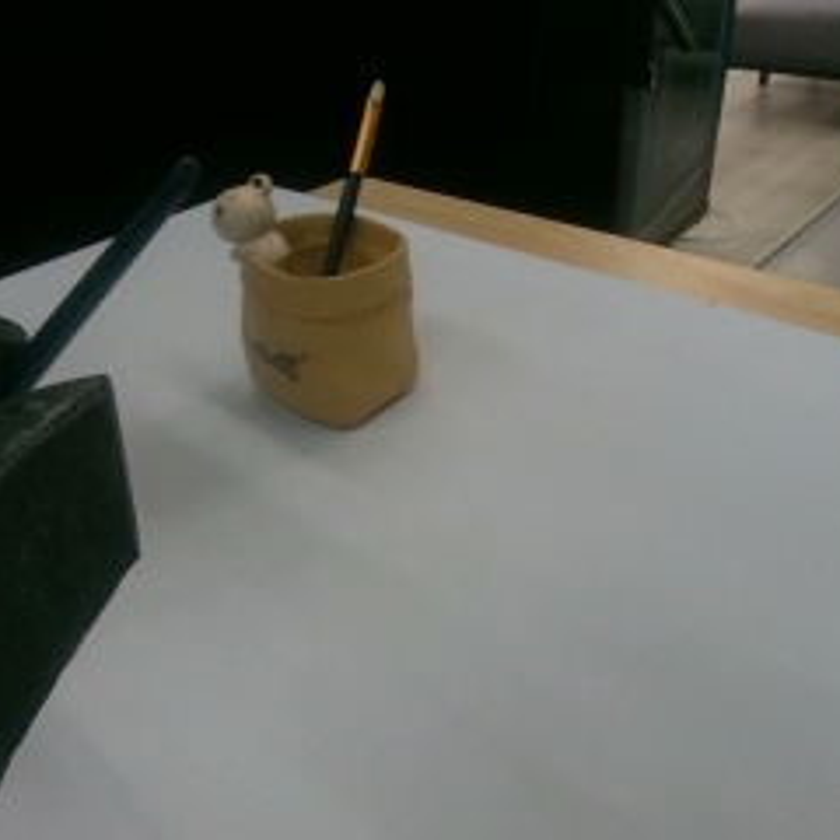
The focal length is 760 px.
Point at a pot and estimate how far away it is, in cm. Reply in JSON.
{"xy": [330, 320], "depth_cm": 31.9}
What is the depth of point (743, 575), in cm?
26.9
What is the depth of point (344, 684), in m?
0.242
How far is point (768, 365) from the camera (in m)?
0.380
